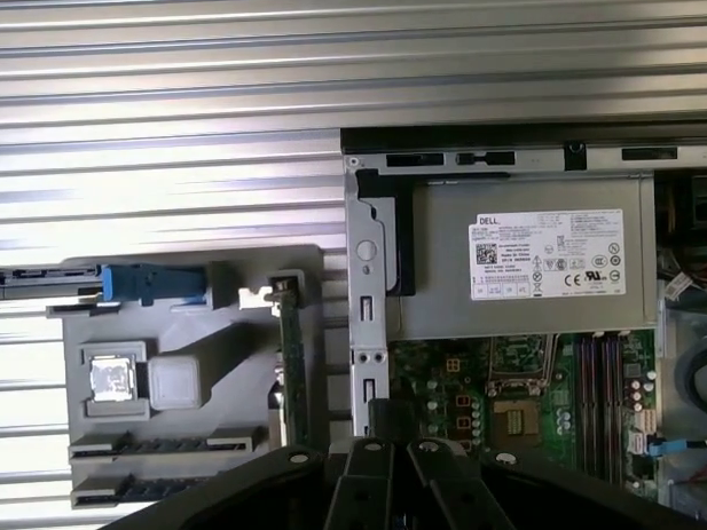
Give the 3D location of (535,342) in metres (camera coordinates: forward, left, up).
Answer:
(0.362, -0.147, -0.063)

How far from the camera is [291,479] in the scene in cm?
9.8

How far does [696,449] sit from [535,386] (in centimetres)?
15.5

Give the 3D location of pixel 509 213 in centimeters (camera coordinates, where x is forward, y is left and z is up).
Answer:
(22.2, -7.7, 2.5)

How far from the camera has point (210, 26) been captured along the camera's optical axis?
0.38 metres

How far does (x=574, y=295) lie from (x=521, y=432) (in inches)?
7.37

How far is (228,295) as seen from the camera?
0.37 metres

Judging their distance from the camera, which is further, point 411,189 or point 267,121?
point 267,121

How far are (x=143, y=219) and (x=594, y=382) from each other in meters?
0.39

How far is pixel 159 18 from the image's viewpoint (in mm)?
380

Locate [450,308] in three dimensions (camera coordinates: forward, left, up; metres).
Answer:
(0.222, -0.048, -0.021)

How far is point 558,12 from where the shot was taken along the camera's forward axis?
0.37 meters

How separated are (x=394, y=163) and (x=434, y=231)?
0.127 ft

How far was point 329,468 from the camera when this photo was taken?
0.360 ft

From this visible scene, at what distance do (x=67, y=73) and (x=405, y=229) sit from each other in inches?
13.64

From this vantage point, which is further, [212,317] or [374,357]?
[212,317]

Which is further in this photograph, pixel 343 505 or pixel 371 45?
pixel 371 45

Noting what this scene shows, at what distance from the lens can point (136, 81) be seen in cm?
38.1

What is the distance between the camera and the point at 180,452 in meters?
0.35

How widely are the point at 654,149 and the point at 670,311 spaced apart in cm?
21.6

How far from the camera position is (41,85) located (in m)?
0.38

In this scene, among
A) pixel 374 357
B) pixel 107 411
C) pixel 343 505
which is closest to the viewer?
pixel 343 505

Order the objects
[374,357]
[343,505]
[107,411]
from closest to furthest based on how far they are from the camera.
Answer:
1. [343,505]
2. [374,357]
3. [107,411]
